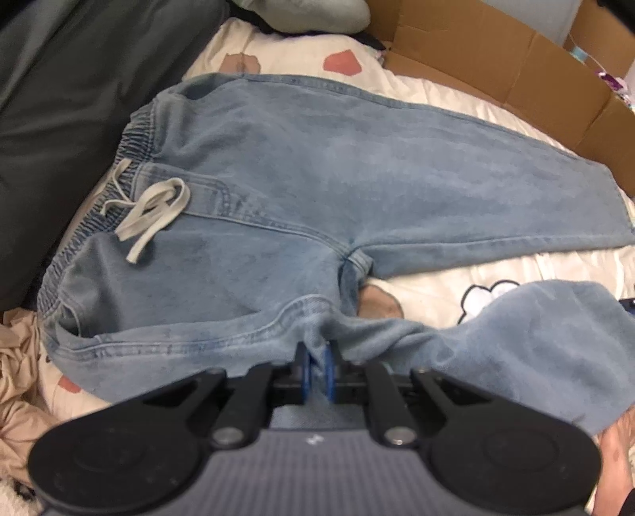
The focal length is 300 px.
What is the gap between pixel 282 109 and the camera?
0.314 metres

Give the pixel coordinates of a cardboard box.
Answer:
(516, 60)

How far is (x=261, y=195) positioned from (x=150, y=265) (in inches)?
4.97

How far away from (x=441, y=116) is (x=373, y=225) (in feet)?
0.805

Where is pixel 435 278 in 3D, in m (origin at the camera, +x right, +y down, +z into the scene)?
(0.110, 0.004, 0.260)

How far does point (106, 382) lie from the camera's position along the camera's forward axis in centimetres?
18.3

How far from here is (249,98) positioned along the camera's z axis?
0.312m

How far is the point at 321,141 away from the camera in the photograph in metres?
0.303

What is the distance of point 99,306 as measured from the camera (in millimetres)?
225

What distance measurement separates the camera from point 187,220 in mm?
260

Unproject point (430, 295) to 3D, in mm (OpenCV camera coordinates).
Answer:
(104, 19, 254)

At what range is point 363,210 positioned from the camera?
0.267 metres

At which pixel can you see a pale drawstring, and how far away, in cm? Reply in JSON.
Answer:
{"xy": [151, 214], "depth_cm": 25.2}

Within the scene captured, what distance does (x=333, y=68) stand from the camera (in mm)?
356

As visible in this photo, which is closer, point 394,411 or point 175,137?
point 394,411

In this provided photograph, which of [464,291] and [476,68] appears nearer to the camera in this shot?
[464,291]

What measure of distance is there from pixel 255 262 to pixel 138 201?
13.6cm

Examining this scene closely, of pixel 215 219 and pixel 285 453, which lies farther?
pixel 215 219

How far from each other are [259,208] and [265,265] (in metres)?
0.052
